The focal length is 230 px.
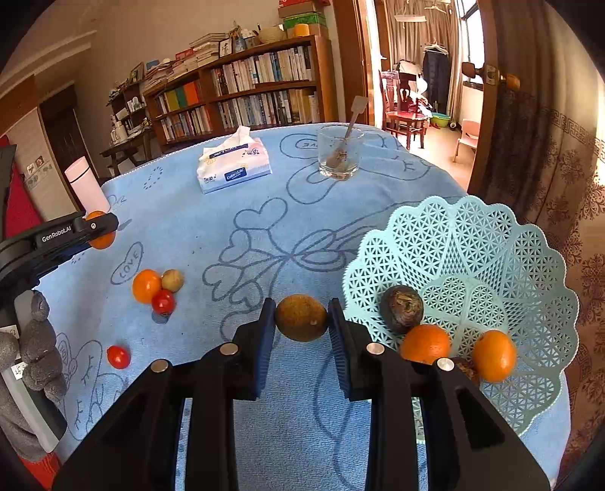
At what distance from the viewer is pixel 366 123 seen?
1.216m

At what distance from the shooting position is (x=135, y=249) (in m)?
0.297

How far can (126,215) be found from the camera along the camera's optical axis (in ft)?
1.238

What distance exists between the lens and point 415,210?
0.642 feet

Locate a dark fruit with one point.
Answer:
(464, 368)

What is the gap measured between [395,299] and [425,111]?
3.355m

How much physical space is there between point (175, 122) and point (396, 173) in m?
1.949

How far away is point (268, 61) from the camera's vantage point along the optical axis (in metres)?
0.989

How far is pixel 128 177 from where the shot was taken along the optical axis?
1.566 ft

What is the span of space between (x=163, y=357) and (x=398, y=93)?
3.125 metres

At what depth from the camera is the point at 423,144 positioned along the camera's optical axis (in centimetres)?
244.1

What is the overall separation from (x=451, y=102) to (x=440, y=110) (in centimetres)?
29.0

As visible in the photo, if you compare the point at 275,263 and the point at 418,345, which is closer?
the point at 418,345

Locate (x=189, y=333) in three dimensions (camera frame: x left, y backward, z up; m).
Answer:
(0.107, -0.198, -0.084)

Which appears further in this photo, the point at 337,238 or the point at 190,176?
the point at 190,176

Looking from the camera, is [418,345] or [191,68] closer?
[418,345]

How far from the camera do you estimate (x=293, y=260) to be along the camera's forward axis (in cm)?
24.7

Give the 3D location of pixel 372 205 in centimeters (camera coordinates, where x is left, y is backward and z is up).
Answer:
(-9.6, -29.2, 5.6)

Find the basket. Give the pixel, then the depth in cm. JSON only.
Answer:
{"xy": [491, 241], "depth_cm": 17.2}
